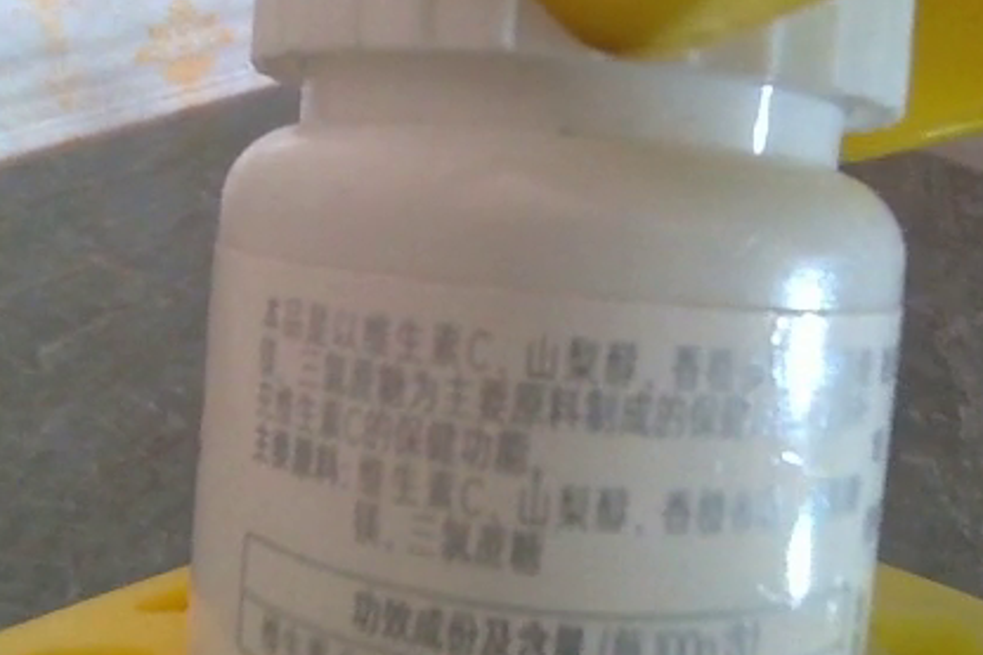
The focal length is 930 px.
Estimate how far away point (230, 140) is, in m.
0.51
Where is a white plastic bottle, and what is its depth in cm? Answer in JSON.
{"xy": [558, 303], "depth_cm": 4.8}
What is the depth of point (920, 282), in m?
0.44
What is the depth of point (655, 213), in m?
0.05
